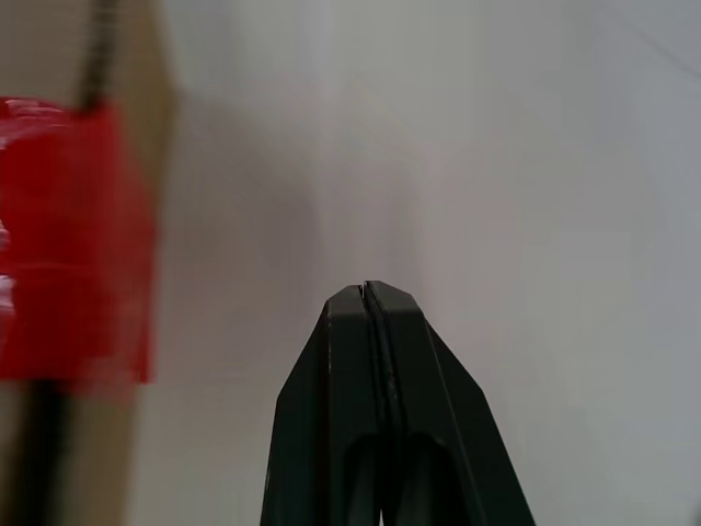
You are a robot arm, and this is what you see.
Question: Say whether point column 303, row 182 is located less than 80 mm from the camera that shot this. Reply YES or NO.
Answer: NO

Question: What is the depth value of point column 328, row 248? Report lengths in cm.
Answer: It's about 13.5 cm away.

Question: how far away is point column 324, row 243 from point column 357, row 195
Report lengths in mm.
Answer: roughly 21 mm

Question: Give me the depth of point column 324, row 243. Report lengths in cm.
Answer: Around 13.6 cm.

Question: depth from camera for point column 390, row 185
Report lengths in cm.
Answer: 14.8 cm from the camera.

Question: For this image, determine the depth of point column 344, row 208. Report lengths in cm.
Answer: Approximately 14.1 cm.

